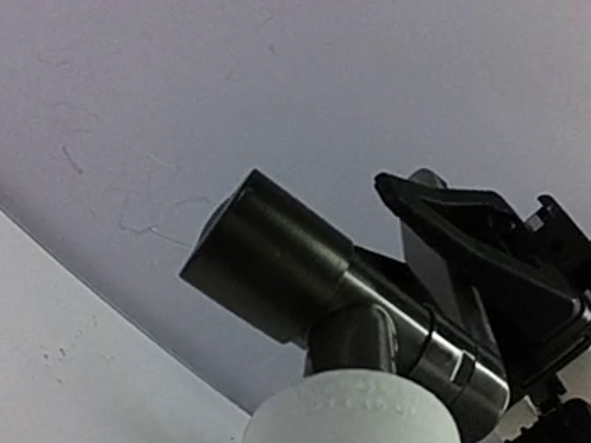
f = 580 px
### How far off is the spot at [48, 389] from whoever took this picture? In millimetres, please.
About 547 mm

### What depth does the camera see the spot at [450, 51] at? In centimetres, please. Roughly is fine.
About 62 cm

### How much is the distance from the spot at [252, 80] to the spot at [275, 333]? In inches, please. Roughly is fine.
About 23 in

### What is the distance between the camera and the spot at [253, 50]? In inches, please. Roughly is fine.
About 26 in

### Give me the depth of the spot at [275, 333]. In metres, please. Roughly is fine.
About 0.13 m

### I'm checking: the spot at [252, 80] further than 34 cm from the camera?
Yes

